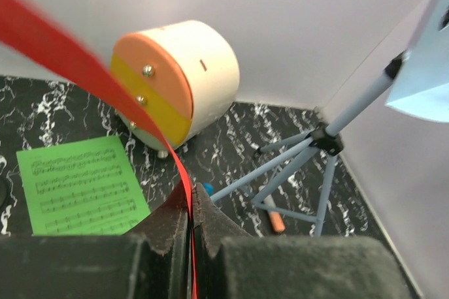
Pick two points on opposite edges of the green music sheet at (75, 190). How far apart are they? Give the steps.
True size ≈ 20.9 cm
Edges: (27, 199), (137, 180)
Size in the image = √((137 - 27)² + (199 - 180)²) = 112 px
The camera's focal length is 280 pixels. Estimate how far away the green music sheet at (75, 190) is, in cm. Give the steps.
Distance from the camera = focal length × true size / size in the image = 280 × 20.9 / 112 = 52.2 cm
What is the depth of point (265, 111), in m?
0.911
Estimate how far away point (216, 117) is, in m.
0.611
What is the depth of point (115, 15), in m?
0.622
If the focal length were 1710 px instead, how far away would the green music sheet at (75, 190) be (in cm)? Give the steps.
Distance from the camera = focal length × true size / size in the image = 1710 × 20.9 / 112 = 319.1 cm
